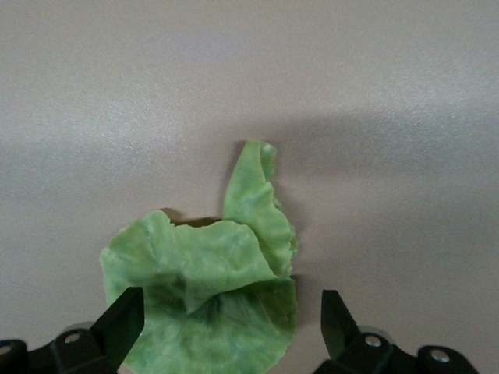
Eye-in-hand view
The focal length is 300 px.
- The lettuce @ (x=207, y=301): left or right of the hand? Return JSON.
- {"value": "left"}
